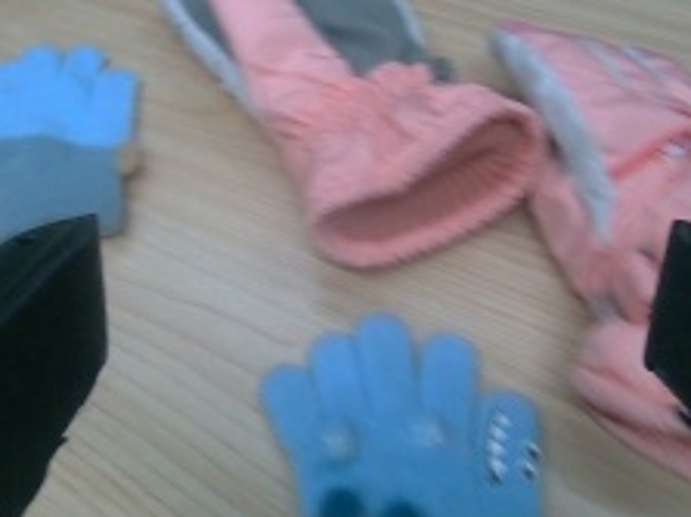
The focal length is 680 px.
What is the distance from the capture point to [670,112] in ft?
0.810

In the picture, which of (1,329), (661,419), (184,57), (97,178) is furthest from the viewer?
(184,57)

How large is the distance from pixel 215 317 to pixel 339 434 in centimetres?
6.9

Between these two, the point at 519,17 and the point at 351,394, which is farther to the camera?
the point at 519,17

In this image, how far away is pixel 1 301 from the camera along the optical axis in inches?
2.64

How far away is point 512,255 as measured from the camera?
270mm

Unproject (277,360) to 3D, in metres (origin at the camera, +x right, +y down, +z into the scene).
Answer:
(-0.025, 0.037, 0.246)

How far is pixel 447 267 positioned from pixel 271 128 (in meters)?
0.094

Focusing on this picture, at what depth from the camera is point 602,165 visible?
23.8 centimetres

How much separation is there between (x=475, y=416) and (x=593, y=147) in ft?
0.337

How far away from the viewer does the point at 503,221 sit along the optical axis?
0.280 metres

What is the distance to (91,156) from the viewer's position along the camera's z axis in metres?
0.287

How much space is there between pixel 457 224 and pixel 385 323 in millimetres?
50

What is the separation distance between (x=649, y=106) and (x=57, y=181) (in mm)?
235

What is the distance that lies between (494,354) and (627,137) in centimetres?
9.0

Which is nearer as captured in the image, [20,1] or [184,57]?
[184,57]

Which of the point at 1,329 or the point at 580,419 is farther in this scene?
the point at 580,419

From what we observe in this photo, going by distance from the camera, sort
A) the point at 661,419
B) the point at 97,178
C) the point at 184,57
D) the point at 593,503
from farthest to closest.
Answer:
the point at 184,57, the point at 97,178, the point at 593,503, the point at 661,419

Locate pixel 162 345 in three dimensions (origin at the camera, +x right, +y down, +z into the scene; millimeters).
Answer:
(-68, 32, 250)

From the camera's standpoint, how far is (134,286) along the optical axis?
0.265 meters

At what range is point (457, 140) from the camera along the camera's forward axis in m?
0.240

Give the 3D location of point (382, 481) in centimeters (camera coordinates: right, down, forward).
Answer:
(1.1, 6.8, 21.1)

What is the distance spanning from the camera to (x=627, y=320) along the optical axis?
215 mm
